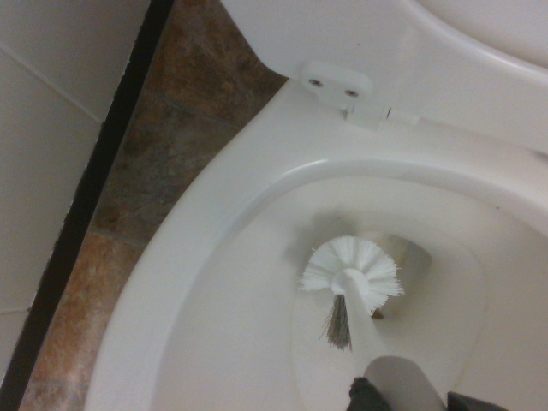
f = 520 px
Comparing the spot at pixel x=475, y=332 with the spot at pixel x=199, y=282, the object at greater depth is the spot at pixel x=475, y=332.
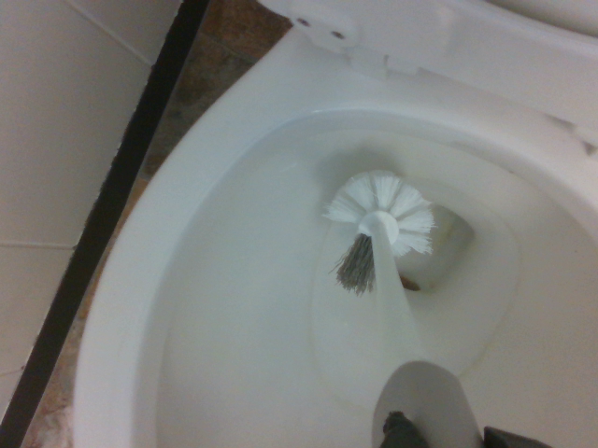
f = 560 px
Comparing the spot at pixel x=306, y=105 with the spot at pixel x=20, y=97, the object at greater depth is the spot at pixel x=20, y=97.
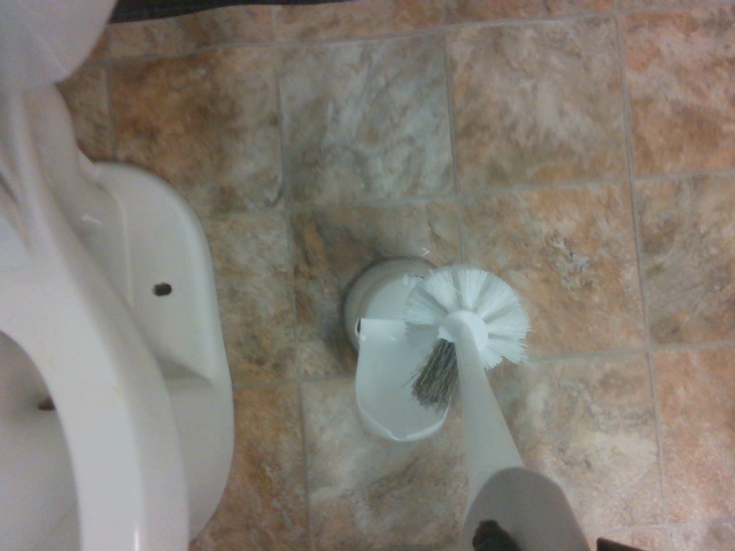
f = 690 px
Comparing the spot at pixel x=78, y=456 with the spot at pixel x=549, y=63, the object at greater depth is the spot at pixel x=549, y=63.
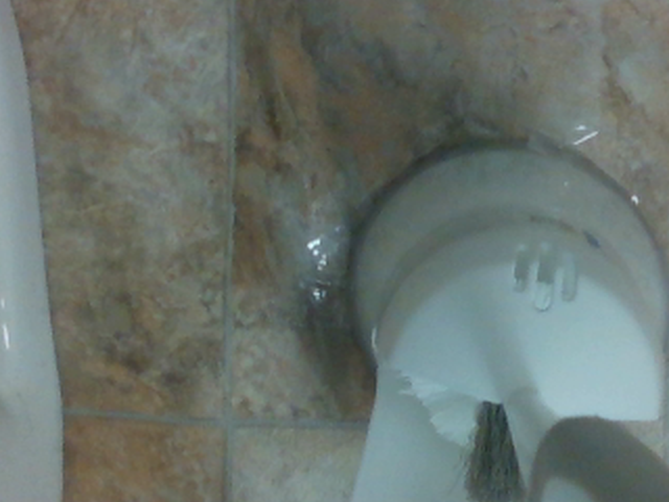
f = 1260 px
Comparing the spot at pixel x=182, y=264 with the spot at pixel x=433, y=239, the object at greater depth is the spot at pixel x=182, y=264.
